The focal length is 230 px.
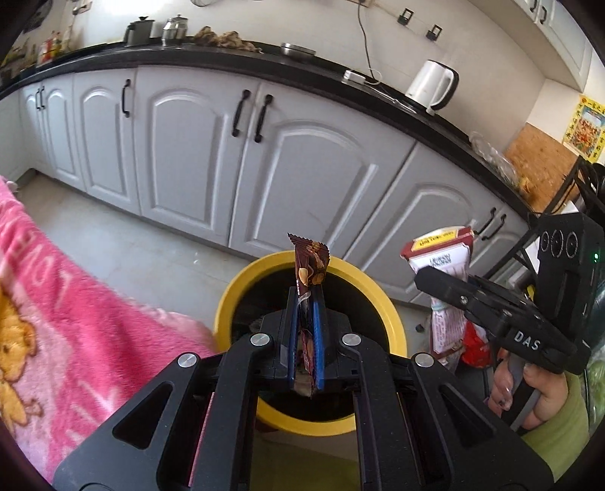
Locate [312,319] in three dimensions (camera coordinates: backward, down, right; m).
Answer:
(-0.099, 0.035, 0.004)

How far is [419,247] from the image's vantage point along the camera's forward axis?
0.518 ft

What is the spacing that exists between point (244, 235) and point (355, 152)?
460 mm

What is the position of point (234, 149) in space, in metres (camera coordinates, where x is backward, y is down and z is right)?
(-0.569, -0.243, -0.182)

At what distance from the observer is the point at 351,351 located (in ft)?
0.241

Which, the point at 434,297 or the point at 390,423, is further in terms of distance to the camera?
the point at 434,297

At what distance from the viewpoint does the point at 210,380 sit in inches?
2.57

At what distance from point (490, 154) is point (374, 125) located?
22.98 inches

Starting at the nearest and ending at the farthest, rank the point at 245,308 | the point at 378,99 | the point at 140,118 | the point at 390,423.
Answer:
the point at 390,423 < the point at 245,308 < the point at 378,99 < the point at 140,118

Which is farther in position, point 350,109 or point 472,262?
point 472,262

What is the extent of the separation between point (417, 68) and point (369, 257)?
87.1 centimetres

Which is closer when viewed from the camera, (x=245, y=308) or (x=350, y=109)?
(x=245, y=308)

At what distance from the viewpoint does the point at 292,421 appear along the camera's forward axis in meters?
0.195

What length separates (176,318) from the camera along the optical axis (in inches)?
8.11

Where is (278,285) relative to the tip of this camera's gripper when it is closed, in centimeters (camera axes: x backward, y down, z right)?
(-24.8, 4.0, -3.9)

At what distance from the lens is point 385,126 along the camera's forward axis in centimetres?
47.3

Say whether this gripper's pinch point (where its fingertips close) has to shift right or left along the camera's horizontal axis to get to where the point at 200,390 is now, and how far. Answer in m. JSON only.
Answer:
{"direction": "left", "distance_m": 0.034}

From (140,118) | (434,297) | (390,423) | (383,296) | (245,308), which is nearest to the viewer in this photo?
(390,423)

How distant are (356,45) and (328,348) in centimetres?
110.2

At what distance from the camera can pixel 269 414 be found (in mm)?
193

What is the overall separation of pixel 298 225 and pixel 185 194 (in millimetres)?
393

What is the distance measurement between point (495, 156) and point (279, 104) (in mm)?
794

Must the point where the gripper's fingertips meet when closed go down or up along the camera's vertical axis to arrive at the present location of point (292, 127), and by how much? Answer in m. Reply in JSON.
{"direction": "up", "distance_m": 0.306}

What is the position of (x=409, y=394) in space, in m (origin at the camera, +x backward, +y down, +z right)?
(-0.060, 0.052, 0.036)

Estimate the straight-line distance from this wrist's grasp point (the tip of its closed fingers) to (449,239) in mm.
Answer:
111

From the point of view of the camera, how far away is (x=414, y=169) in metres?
0.536

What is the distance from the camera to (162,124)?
0.523 m
